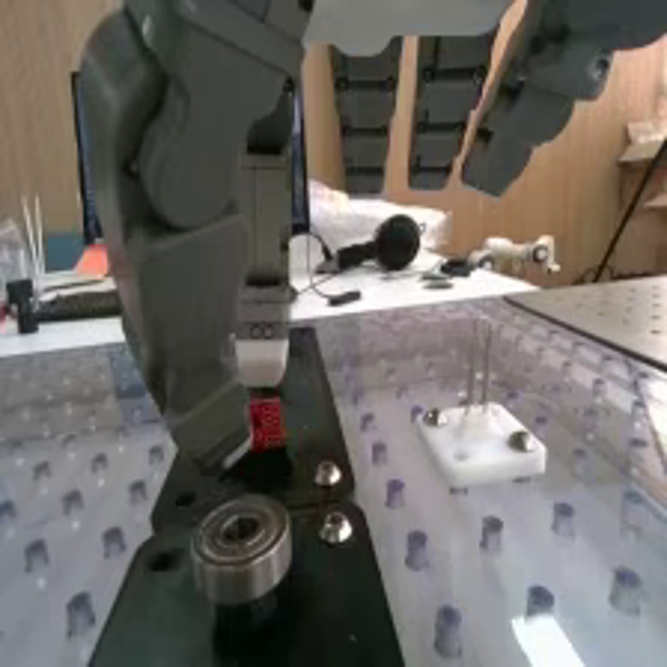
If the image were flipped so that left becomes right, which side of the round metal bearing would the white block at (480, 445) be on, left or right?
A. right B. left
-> B. left
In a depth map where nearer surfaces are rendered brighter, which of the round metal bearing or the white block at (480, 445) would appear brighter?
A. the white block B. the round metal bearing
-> B. the round metal bearing
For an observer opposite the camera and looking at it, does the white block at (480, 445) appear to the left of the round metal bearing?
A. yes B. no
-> A. yes
